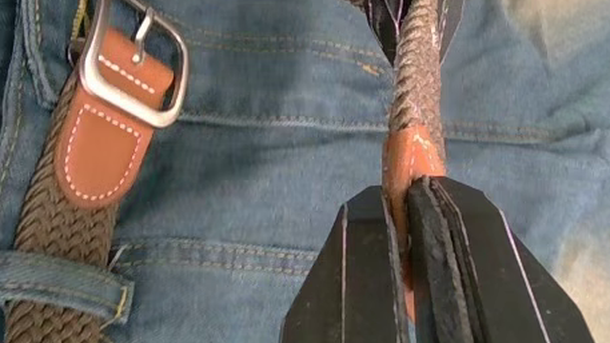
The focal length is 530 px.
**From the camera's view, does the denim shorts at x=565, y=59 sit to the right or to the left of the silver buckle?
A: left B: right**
B

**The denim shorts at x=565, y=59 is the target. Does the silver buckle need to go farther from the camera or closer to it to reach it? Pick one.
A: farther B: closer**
A

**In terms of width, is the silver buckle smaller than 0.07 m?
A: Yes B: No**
A

